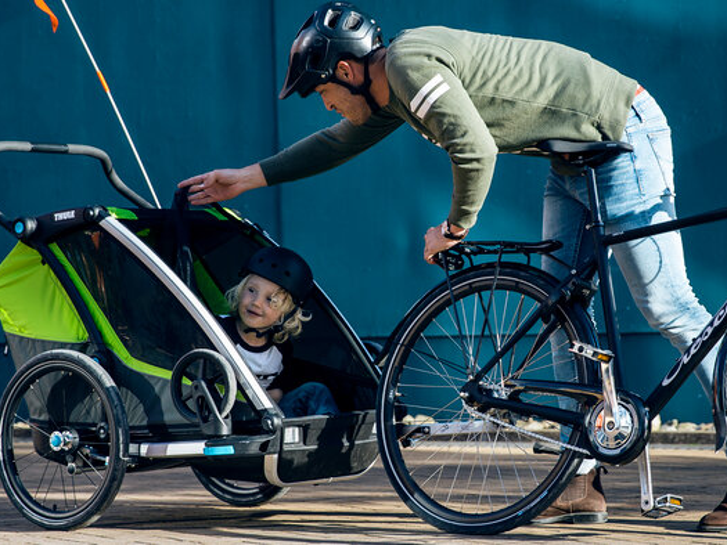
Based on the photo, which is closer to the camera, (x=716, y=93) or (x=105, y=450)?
(x=105, y=450)

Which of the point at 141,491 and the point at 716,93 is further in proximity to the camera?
the point at 716,93

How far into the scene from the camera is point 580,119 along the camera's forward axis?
7601mm

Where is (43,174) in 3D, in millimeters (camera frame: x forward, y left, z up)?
(16807, 2131, 650)

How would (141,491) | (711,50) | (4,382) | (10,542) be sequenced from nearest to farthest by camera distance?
(10,542), (141,491), (711,50), (4,382)

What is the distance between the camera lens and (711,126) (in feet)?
46.9

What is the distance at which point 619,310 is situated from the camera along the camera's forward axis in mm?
14477

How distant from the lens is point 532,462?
10.1 meters

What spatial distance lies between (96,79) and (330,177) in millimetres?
1996

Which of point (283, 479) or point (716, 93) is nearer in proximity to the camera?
point (283, 479)

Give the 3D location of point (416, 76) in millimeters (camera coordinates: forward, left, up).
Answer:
(7174, -149, 556)

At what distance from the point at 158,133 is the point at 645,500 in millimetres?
9486

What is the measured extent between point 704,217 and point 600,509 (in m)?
1.51

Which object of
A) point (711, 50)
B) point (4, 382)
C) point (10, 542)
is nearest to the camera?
point (10, 542)

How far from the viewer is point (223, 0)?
16.0 metres

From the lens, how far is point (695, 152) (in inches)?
565

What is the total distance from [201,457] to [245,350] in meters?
0.94

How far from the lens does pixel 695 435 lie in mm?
13636

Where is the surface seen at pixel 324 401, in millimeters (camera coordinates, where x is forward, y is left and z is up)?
(8468, 130, -434)

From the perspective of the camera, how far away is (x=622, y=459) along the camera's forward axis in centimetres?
712

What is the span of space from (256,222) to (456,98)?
8.75 m

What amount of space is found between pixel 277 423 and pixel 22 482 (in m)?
1.47

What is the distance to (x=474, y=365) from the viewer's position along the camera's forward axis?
794cm
